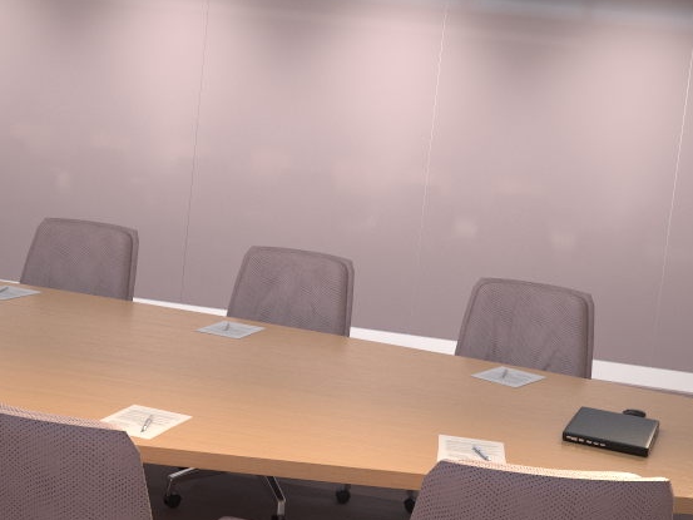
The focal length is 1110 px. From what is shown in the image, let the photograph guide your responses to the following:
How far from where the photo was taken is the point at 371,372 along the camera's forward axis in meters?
3.54

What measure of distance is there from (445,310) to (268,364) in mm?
3869

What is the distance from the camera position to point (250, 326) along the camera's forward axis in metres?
4.03

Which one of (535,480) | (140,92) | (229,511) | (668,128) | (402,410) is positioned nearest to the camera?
(535,480)

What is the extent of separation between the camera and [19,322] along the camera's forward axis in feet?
12.2

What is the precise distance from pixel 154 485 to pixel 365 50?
11.8ft

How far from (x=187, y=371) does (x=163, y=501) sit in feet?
3.89

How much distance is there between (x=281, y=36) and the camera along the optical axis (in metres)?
7.21

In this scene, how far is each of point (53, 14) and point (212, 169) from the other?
1508mm

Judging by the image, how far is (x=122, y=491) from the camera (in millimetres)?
2096

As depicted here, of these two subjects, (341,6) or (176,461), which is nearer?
(176,461)

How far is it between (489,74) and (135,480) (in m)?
5.36

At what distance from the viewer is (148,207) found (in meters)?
7.48

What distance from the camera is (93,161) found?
7505 mm

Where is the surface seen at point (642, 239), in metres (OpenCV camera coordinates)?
(1.87, -0.13, 7.03)

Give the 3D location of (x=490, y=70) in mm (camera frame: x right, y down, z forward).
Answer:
(920, -1208, 7037)

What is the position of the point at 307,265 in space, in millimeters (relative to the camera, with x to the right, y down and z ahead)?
(-160, 20, 4595)

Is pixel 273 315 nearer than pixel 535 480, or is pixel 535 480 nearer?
pixel 535 480

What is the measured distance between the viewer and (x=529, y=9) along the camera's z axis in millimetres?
6955

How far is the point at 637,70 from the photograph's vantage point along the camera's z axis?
690 centimetres

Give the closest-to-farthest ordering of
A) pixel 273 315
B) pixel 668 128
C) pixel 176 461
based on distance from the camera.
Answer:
pixel 176 461, pixel 273 315, pixel 668 128

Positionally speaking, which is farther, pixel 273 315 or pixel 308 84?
pixel 308 84

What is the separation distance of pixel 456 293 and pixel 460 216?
0.51 meters
